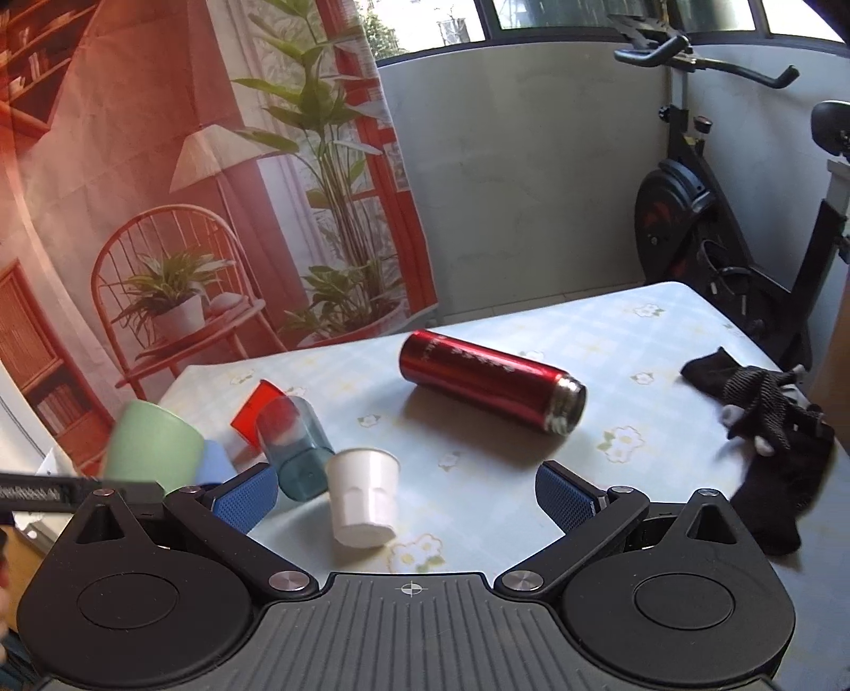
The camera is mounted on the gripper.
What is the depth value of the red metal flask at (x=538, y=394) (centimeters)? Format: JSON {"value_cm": 32.7}
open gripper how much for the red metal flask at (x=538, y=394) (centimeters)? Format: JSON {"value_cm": 5.4}
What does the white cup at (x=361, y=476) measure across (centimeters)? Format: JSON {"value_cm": 5.2}
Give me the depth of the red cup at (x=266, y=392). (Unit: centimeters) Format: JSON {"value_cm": 42.5}
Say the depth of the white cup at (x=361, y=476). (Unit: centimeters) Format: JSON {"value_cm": 29.9}
